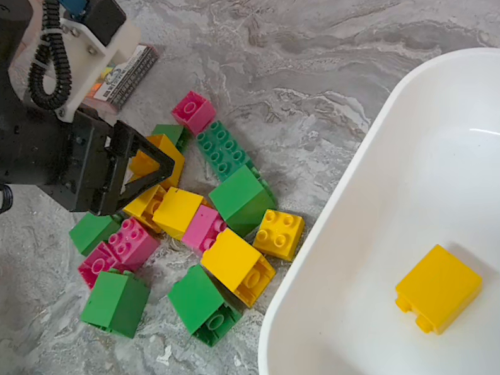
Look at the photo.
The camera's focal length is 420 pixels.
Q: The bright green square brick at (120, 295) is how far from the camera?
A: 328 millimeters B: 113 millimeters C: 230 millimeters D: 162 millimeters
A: A
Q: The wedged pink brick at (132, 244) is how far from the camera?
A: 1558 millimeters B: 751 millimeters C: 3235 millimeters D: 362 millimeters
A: D
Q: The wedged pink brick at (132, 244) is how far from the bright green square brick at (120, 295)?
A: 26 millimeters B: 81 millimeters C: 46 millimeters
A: C
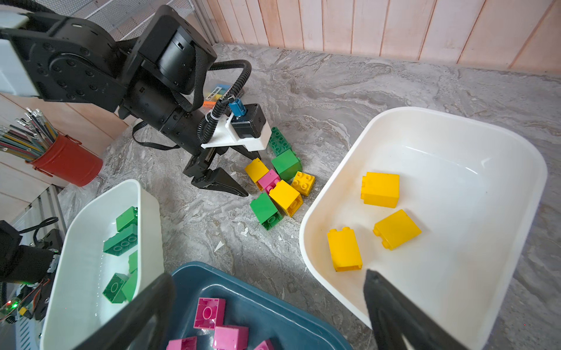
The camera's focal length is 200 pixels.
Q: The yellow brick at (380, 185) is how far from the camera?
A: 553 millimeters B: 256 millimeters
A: B
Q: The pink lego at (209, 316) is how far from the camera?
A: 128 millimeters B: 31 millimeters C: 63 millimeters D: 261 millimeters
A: D
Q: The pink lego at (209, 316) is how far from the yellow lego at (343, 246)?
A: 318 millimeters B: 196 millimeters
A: B
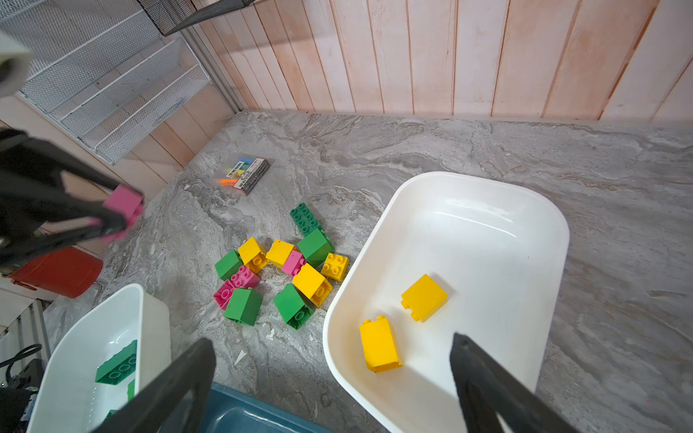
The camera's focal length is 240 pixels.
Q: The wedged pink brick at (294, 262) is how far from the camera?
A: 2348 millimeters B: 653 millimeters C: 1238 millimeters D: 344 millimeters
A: D
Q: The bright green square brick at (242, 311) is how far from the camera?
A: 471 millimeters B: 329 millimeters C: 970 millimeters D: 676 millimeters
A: B
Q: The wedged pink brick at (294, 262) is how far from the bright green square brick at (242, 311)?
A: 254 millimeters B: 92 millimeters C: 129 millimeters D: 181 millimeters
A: B
